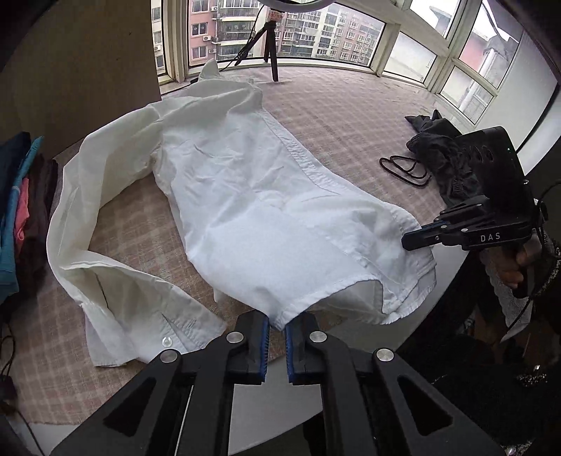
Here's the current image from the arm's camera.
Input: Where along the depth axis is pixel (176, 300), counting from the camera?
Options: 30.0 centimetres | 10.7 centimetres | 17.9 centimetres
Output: 17.9 centimetres
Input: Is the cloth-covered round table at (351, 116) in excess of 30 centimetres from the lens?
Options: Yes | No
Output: Yes
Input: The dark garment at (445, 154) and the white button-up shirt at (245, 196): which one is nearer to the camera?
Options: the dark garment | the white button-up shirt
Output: the white button-up shirt
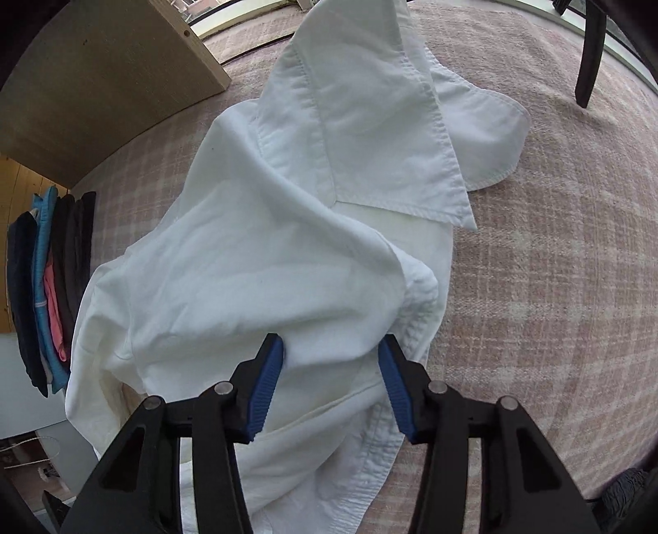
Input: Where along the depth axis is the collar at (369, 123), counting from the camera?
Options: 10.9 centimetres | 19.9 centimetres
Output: 10.9 centimetres
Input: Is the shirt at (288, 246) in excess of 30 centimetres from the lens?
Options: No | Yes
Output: No
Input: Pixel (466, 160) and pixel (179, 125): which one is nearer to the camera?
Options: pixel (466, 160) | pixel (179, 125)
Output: pixel (466, 160)
